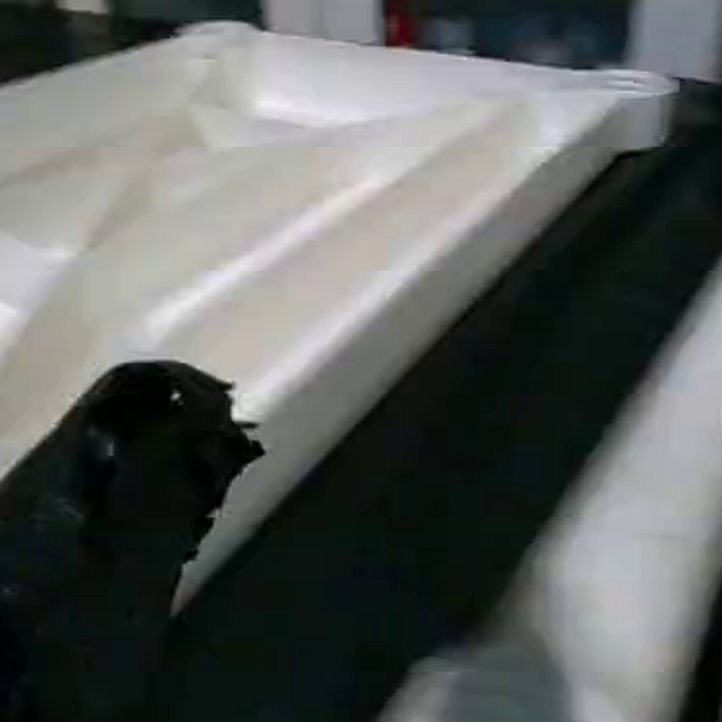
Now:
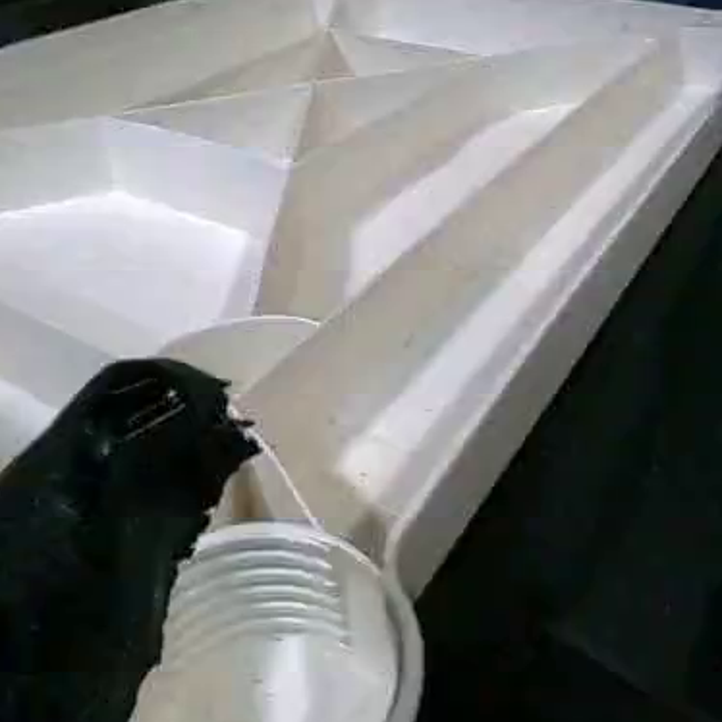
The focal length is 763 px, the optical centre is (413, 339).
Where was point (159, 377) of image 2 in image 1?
on the gripper
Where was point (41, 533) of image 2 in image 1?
on the gripper
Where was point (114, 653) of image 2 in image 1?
on the gripper
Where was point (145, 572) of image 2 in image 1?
on the gripper
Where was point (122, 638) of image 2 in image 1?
on the gripper
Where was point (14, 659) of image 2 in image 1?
on the gripper
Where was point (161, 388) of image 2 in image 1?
on the gripper
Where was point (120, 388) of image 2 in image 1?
on the gripper
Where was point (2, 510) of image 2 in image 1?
on the gripper
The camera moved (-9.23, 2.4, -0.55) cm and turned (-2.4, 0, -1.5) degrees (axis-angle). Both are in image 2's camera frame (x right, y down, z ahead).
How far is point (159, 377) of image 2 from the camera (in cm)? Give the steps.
In image 1: it moves with the camera, so can't triangulate
Estimated depth ≈ 8.1 cm
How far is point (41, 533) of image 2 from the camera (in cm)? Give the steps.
In image 1: it moves with the camera, so can't triangulate
Estimated depth ≈ 6.5 cm
